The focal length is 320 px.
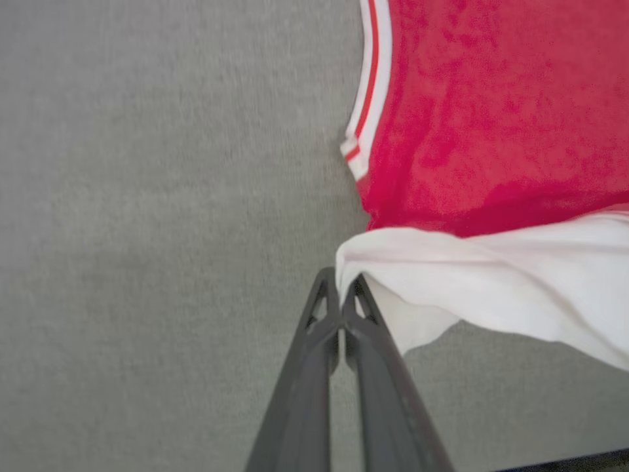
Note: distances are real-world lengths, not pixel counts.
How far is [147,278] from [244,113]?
111 mm

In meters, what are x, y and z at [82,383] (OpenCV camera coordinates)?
(-0.136, 0.087, 0.201)

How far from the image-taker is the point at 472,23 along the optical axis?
161 mm

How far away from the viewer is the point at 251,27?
0.183 meters

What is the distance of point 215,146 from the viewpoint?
7.40 inches

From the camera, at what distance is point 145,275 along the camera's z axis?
0.649 ft

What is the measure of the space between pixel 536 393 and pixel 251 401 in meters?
0.162

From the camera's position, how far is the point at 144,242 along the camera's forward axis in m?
0.197

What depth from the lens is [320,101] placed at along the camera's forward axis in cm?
18.0

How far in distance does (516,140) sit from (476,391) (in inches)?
5.55

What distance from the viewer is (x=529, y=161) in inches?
6.28

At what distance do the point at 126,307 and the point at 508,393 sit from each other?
0.225 metres

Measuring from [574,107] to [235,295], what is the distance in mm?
216

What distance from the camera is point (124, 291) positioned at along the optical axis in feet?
0.653

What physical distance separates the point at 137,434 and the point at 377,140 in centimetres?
21.6

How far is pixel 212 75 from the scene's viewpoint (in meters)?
0.186

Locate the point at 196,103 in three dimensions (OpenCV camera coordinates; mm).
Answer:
(-66, -76, 187)

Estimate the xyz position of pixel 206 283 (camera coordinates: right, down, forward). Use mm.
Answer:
(-62, 27, 194)
